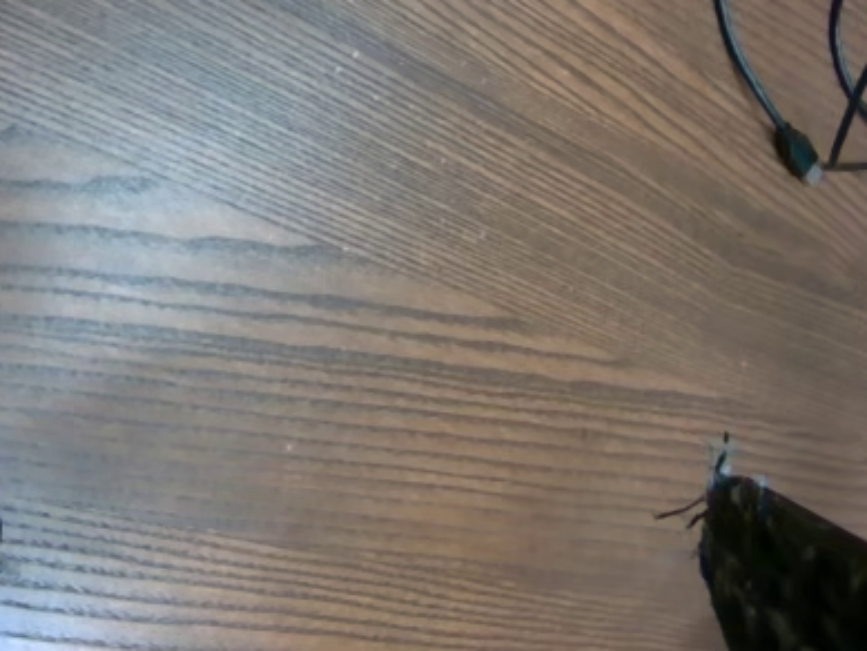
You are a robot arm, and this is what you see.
How far is the plug seen at (796, 150) laterally from where the fingertips are in m? Round it. Format: JSON Count right as positive.
Answer: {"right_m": 0.25}
find the forward offset of the plug seen at (796, 150) from the fingertips along the gripper's axis
Answer in m. Round it. Format: JSON
Answer: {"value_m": 0.33}
